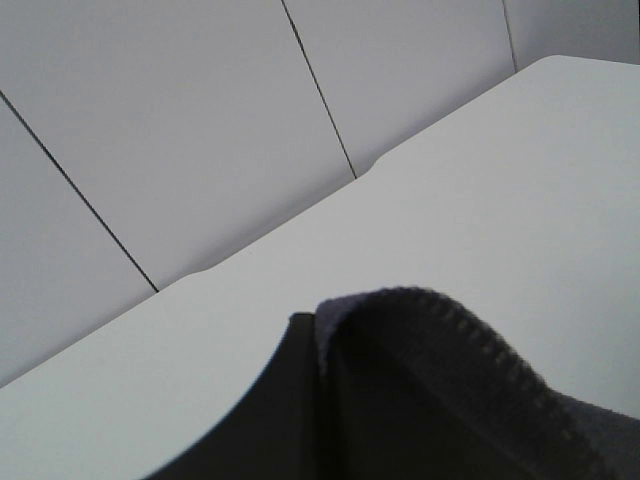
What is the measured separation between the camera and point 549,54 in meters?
1.059

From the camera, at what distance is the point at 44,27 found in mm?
619

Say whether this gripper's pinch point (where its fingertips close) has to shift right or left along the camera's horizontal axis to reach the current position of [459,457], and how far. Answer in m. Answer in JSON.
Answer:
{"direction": "right", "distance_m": 0.018}

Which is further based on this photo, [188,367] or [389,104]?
[389,104]

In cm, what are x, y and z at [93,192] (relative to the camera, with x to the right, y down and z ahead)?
(-32.5, -3.7, 71.9)

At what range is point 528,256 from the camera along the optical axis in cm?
57.6

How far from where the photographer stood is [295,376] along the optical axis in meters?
0.087

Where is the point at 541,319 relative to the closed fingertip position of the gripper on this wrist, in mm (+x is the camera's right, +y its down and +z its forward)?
(226, 71, 383)

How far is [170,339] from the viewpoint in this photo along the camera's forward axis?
715mm

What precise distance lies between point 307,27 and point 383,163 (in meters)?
0.263

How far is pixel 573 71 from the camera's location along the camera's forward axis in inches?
34.36

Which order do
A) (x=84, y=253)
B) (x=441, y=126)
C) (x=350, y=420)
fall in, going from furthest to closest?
1. (x=441, y=126)
2. (x=84, y=253)
3. (x=350, y=420)

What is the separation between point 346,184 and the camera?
0.934 m

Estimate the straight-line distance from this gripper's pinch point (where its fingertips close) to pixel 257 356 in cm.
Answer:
52.2

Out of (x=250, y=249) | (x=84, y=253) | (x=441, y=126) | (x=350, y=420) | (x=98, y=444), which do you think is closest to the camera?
(x=350, y=420)

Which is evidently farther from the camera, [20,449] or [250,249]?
[250,249]

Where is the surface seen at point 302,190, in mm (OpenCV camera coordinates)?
(-28, -50, 886)

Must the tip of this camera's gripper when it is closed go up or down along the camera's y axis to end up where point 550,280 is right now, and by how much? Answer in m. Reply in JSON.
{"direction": "down", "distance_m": 0.036}

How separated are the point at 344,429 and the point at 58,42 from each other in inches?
27.47

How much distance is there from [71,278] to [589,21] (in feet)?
3.779

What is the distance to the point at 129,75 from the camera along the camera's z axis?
68.3 centimetres

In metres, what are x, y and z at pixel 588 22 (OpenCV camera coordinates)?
(0.593, -0.429, 1.092)

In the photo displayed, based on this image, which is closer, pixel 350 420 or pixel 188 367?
pixel 350 420

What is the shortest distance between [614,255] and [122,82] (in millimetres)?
644

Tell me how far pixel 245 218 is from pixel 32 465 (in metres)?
0.450

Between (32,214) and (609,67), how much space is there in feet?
3.058

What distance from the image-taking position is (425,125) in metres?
0.964
